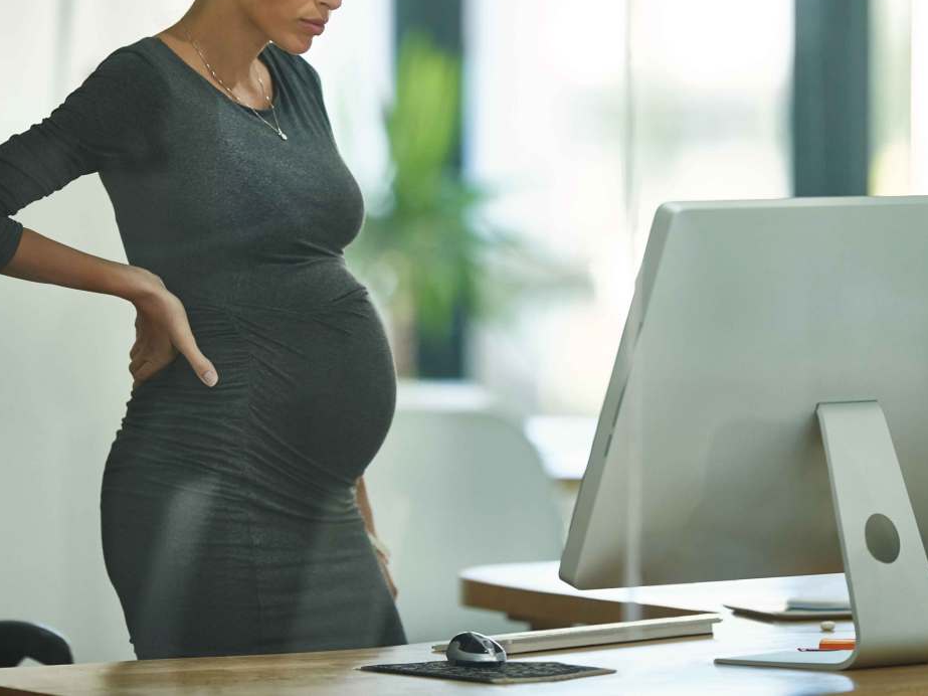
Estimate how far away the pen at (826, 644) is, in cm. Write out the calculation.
Edge pixels: (799, 647), (855, 646)
Real size parallel to the image plane: about 6.1 cm
Apparent size = sqrt((855 - 799)^2 + (647 - 646)^2) = 56 px
Focal length: about 3760 px
Depth = focal length * real size / apparent size = 3760 * 6.1 / 56 = 409.6 cm
